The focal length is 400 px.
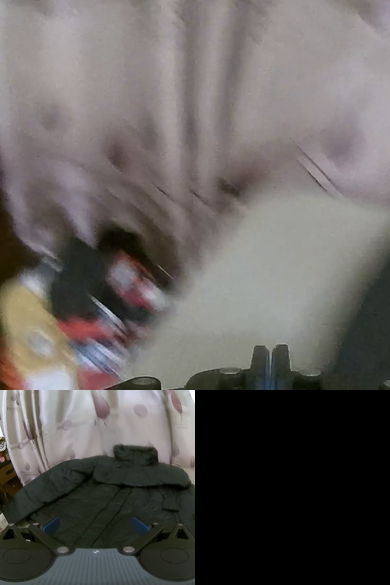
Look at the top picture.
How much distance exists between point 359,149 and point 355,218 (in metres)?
0.125

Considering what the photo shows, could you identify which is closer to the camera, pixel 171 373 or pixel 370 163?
pixel 171 373

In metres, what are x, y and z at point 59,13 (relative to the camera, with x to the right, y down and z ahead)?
(-0.280, -0.364, 0.696)

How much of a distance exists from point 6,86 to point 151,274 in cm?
48.9

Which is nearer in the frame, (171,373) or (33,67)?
(171,373)

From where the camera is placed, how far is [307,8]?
20.88 inches

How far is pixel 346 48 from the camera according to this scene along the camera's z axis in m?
0.546

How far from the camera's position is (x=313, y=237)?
50.3cm

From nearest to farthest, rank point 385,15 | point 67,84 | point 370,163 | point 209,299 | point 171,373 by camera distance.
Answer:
point 171,373 → point 209,299 → point 385,15 → point 370,163 → point 67,84

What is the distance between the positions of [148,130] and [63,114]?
0.721 ft

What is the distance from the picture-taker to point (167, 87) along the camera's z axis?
0.596 metres

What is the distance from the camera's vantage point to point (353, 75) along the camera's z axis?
56.3 cm

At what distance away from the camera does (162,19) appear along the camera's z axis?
572 millimetres

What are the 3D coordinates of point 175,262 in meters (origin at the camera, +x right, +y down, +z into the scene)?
(-0.038, 0.130, 0.763)

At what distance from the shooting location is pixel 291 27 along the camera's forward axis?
0.542 meters

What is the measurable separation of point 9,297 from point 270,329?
713 mm

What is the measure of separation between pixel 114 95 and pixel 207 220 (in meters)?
0.295

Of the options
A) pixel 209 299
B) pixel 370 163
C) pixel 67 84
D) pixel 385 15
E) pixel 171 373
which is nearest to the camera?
pixel 171 373

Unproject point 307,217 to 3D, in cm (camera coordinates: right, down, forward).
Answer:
(16.3, 3.1, 55.8)

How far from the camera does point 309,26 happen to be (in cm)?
53.8

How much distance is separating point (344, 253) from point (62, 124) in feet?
1.978

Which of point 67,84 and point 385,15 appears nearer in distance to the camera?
point 385,15

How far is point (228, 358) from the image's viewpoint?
1.004 feet
